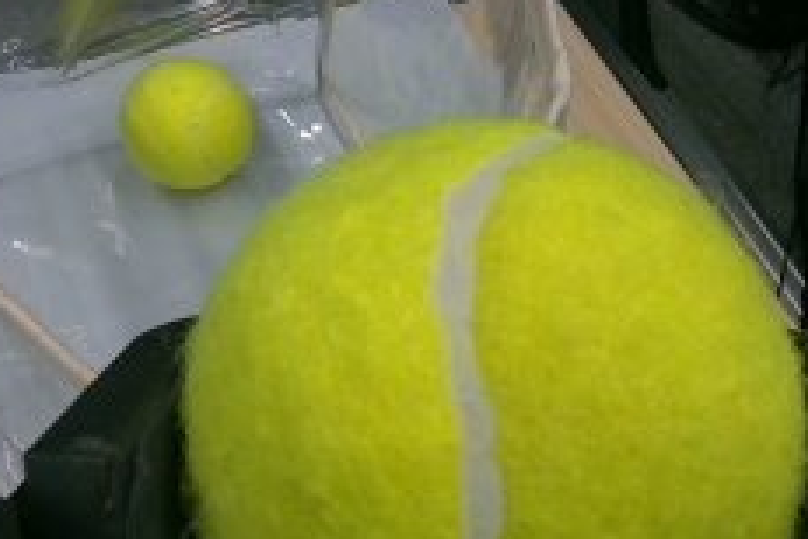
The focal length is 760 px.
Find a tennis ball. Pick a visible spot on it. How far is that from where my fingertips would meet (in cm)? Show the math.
Where the fingertips would meet: pixel (468, 365), depth ~ 11.2 cm
Tennis ball: pixel (183, 103), depth ~ 36.9 cm
Forward = object depth - fingertip depth = 36.9 - 11.2 = 25.7 cm
Right of the fingertips ~ -11.8 cm
Down from the fingertips ~ -11.2 cm
Distance = sqrt(forward**2 + right**2 + down**2) = sqrt(25.7**2 + (-11.8)**2 + (-11.2)**2) = 30.4 cm
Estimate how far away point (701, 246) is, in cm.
6.9
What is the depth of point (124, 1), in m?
0.374
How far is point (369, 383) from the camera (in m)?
0.061
